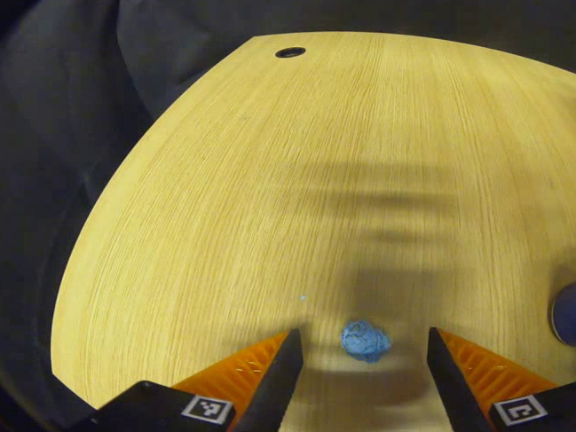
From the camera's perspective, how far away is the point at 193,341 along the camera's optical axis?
0.168m

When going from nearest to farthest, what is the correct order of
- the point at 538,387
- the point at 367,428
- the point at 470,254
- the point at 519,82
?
the point at 538,387 < the point at 367,428 < the point at 470,254 < the point at 519,82

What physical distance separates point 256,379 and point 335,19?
0.521 metres

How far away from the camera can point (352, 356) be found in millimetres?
143

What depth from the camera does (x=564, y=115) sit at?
21.1 centimetres

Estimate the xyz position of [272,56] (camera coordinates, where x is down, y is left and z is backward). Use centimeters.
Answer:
(-27.1, 4.1, -37.0)

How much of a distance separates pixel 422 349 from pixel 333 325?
0.183ft

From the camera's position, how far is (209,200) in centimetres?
23.0

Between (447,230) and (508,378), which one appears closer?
(508,378)

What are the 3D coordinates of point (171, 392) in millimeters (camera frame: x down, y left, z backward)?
(71, 49, -79)

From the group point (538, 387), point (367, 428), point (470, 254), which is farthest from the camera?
point (470, 254)

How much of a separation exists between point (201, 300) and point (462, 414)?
169 mm

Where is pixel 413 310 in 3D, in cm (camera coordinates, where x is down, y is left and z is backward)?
(6.6, -7.2, -15.0)

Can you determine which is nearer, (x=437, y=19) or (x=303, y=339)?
(x=303, y=339)

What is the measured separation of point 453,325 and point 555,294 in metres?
0.086

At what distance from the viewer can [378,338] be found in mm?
142

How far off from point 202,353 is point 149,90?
657 millimetres

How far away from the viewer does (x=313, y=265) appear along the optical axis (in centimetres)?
18.2

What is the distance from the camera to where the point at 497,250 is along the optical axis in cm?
15.5

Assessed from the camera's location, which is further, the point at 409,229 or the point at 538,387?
the point at 409,229

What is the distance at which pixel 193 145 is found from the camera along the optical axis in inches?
10.84

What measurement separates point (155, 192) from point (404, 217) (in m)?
0.220

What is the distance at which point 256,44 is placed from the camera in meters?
0.412
